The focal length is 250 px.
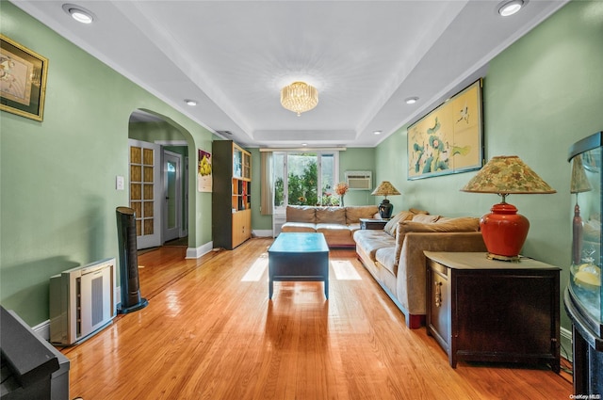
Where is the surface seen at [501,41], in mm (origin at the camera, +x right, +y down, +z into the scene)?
(1698, -1342, 2154)

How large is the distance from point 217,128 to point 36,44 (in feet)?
10.4

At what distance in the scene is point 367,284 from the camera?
317cm

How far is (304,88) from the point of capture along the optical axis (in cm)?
320

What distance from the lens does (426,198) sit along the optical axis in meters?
3.80

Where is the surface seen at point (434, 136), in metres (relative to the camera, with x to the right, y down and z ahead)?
(1.80, -0.85, 3.44)

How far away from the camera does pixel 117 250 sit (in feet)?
8.82

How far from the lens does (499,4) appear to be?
1706mm

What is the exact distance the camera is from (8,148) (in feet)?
5.52

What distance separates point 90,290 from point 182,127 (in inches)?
108

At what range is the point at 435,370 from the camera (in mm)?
1610

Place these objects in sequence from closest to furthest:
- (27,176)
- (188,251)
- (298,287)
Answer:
(27,176) → (298,287) → (188,251)

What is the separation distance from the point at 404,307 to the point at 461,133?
2020mm

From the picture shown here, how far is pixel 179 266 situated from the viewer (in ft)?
13.0

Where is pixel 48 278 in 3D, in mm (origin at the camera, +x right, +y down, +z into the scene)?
(-1941, 600, 1949)

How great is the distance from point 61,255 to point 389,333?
8.92ft

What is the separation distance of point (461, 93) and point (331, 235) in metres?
3.26

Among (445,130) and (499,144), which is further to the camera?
(445,130)

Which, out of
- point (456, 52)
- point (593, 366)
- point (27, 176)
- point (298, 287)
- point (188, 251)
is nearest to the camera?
point (593, 366)

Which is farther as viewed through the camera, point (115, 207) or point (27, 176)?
point (115, 207)

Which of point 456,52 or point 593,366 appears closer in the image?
point 593,366

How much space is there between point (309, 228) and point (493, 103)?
366cm

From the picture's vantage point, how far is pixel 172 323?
2213mm
